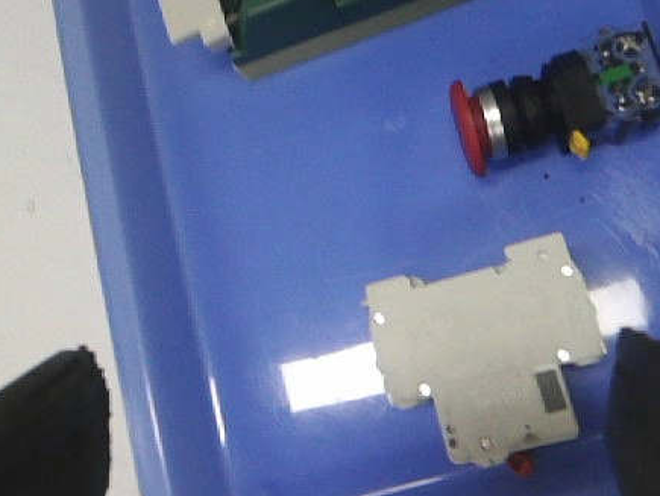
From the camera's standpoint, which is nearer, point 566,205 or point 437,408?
point 437,408

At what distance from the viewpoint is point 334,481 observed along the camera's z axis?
29.9 cm

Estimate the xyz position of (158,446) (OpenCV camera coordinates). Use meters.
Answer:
(-0.065, 0.076, 0.292)

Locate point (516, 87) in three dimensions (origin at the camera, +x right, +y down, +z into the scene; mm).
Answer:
(71, -61, 277)

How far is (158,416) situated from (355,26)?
18.0 cm

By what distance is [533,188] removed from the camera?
0.983 feet

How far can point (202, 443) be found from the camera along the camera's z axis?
1.001ft

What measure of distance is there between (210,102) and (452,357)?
0.542ft

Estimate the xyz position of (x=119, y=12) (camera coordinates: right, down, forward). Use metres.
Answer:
(-0.100, -0.112, 0.355)

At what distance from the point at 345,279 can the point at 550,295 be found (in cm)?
9.0

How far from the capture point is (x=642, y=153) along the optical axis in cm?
29.1

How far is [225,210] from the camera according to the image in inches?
13.06

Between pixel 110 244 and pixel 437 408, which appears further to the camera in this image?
pixel 110 244

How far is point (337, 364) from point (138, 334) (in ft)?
0.264

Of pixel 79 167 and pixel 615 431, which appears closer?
pixel 615 431

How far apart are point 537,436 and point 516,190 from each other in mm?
101

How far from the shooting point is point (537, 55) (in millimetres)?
309

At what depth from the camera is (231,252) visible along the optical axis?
0.327 metres

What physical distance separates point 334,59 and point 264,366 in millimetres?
138

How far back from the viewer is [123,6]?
357 mm

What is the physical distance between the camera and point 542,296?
0.257 meters

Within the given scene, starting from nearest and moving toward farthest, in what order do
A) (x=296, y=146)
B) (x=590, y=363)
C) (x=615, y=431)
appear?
(x=615, y=431) < (x=590, y=363) < (x=296, y=146)

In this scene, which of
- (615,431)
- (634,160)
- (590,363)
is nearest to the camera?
(615,431)
